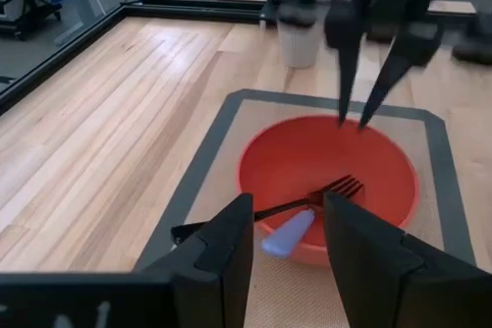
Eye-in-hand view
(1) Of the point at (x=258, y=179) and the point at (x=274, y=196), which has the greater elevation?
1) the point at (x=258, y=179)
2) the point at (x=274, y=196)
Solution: 1) the point at (x=258, y=179)
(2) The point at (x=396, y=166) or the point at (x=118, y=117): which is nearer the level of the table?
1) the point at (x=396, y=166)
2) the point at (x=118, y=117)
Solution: 2) the point at (x=118, y=117)
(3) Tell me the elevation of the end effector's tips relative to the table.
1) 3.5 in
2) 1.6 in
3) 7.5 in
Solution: 3) 7.5 in
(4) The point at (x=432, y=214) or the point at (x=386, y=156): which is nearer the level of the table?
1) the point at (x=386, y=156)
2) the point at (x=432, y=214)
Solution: 2) the point at (x=432, y=214)
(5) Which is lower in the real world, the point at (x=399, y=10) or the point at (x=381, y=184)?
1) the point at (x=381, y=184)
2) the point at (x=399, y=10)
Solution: 1) the point at (x=381, y=184)
